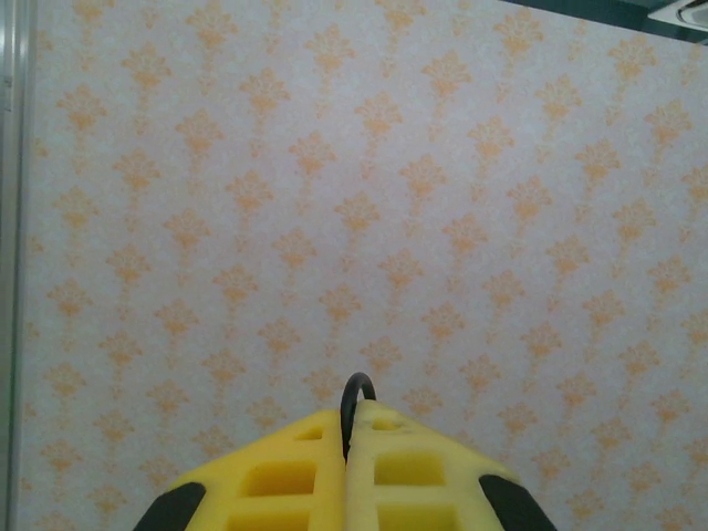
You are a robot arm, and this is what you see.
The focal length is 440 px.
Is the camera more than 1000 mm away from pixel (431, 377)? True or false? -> false
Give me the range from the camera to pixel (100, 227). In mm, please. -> 562 mm
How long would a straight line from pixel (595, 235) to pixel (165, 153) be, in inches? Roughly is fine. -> 22 in
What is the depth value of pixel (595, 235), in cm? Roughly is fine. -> 57 cm
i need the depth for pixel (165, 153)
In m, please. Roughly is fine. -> 0.54 m
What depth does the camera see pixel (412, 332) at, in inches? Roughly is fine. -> 24 in
